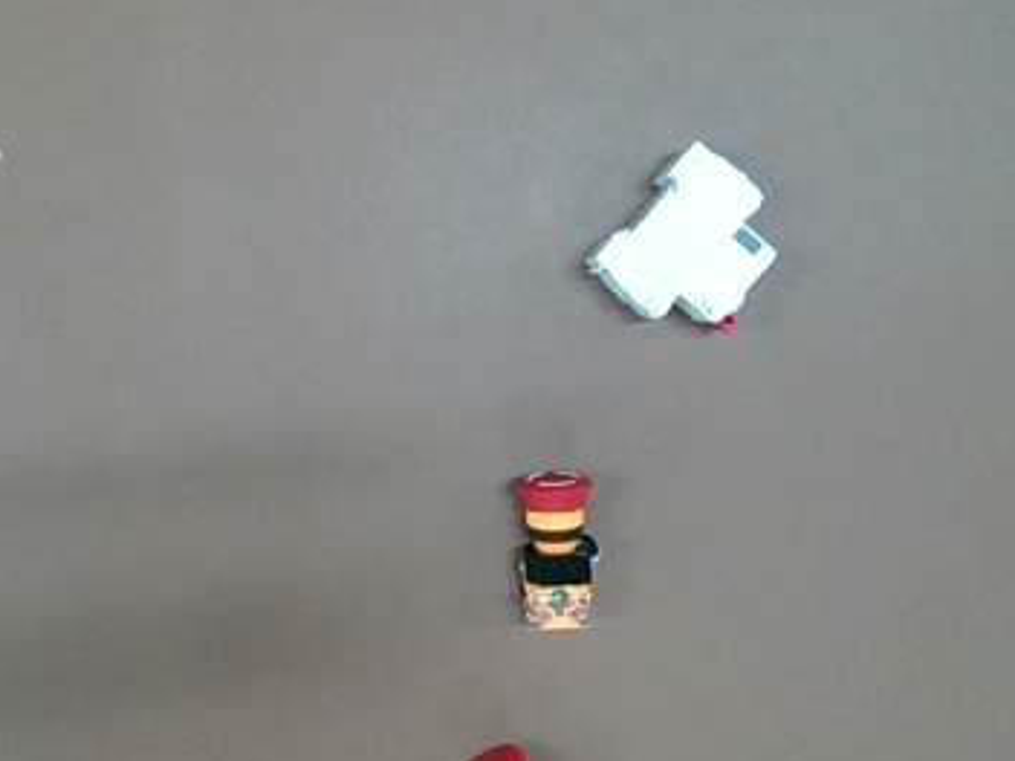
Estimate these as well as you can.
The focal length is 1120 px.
estimated width of the white plastic block seen at (692, 258) - 80 mm
